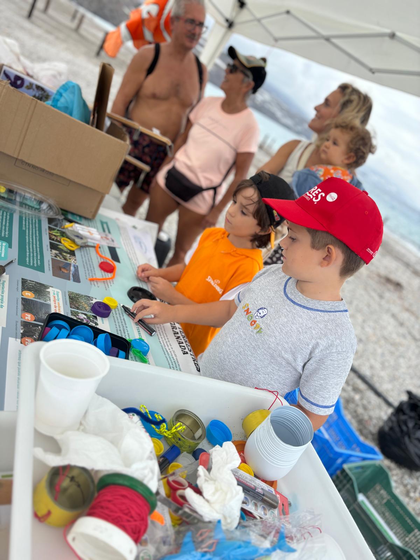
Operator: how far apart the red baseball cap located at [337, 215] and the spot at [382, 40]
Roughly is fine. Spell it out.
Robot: one hundred eighty centimetres
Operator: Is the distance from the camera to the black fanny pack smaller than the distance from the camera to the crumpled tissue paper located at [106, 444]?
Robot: no
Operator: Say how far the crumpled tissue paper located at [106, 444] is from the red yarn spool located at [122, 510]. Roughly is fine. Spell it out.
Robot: nine centimetres
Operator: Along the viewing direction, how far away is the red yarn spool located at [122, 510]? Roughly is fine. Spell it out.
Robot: sixty centimetres
